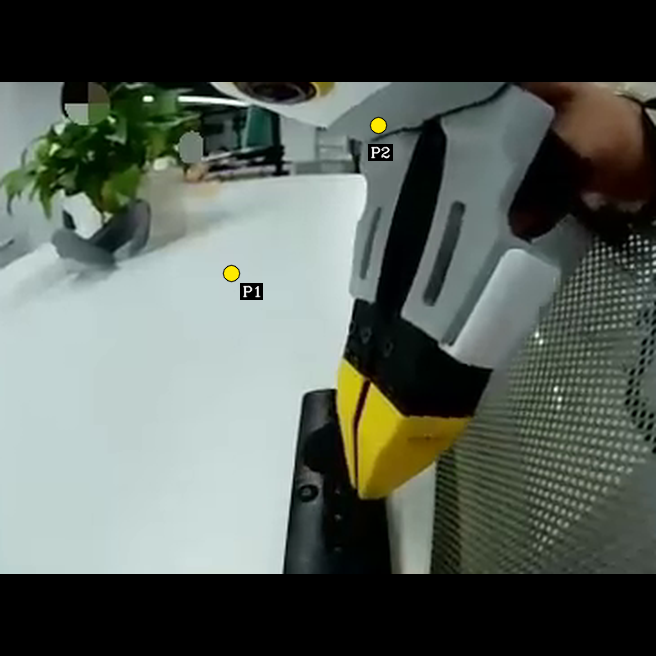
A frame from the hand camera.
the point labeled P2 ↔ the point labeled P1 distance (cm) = 32.5
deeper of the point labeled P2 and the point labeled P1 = point labeled P1
